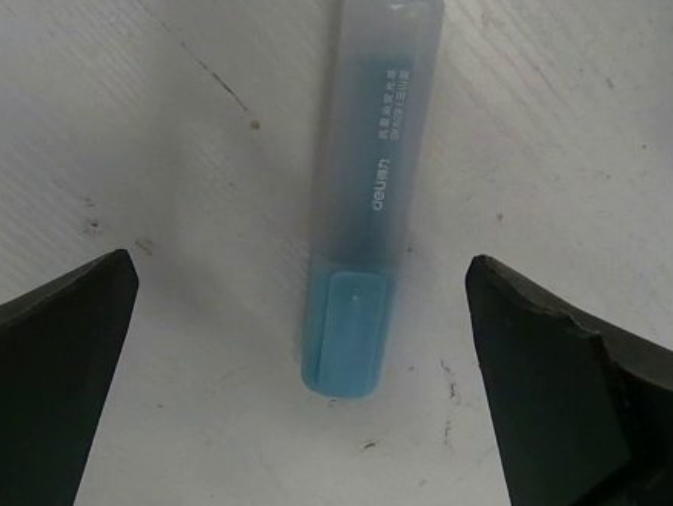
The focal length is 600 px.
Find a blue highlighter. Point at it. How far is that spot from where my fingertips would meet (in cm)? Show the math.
Where the fingertips would meet: at (299, 268), depth ~ 14.9 cm
Blue highlighter: at (391, 16), depth ~ 14.3 cm
Forward = object depth - fingertip depth = 14.3 - 14.9 = -0.6 cm
Right of the fingertips ~ 2.2 cm
Down from the fingertips ~ -6.1 cm
Straight-line distance = sqrt(forward**2 + right**2 + down**2) = sqrt((-0.6)**2 + 2.2**2 + (-6.1)**2) = 6.5 cm
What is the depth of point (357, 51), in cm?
14.5
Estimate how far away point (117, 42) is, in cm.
15.0
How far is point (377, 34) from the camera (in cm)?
14.3
